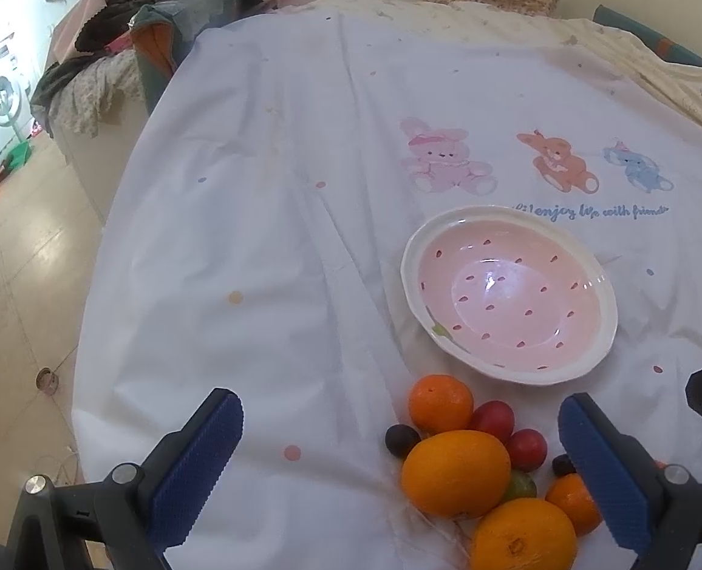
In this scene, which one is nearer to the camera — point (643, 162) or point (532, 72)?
point (643, 162)

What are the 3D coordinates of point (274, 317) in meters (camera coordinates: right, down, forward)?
(-0.057, 0.024, 0.274)

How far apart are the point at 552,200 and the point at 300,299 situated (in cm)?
31.8

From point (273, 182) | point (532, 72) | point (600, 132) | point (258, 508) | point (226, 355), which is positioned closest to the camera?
point (258, 508)

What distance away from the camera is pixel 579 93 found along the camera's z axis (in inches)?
23.71

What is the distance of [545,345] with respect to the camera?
11.12 inches

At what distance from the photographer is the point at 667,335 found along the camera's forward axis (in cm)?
27.2

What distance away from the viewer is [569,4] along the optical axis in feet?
3.910

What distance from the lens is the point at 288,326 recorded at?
0.888ft

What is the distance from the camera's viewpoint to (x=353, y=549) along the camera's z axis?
17.6 cm

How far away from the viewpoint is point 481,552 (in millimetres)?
155

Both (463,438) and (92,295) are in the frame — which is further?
(92,295)

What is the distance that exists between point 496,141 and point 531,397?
36.3 cm

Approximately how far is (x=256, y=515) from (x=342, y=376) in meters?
0.113

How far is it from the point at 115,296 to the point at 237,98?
1.018ft

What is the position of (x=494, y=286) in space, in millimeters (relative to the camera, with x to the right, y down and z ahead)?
(131, 2, 326)

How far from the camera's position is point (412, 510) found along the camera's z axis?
0.197 metres

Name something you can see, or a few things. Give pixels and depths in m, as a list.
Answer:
- pink strawberry-pattern plate (598, 344): 0.254 m
